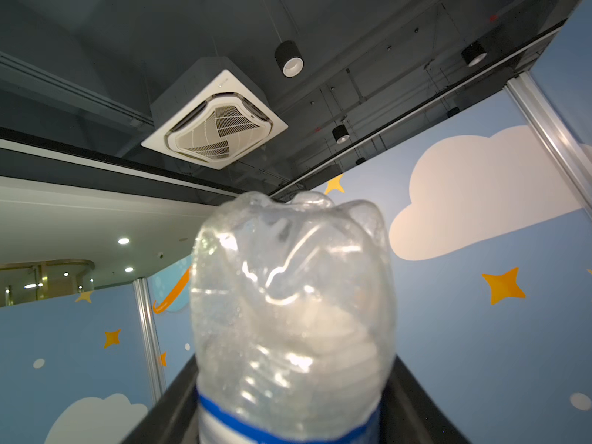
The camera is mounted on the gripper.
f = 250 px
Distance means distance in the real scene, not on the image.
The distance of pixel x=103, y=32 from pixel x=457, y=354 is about 2.4 m.
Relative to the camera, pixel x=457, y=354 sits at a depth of 0.5 m.
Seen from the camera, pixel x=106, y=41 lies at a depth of 1.6 m.
